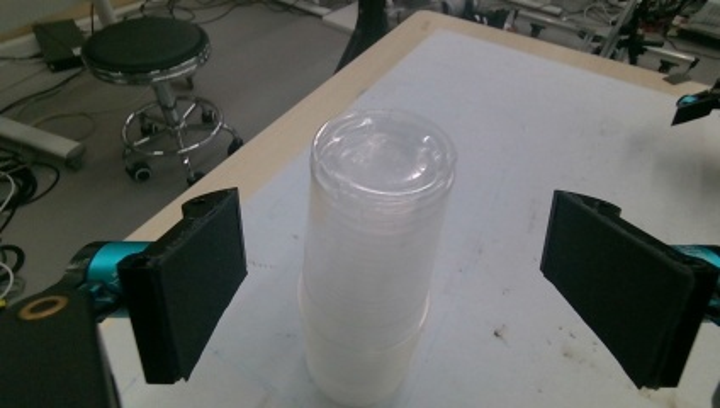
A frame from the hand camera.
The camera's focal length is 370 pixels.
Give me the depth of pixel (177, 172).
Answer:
49.1 inches from the camera.
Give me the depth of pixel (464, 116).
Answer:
18.3 inches from the camera.
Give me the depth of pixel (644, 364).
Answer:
2.8 inches from the camera.
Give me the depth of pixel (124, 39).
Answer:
38.4 inches from the camera.
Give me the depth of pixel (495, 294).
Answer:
11.7 inches from the camera.
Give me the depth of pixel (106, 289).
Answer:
2.8 inches from the camera.
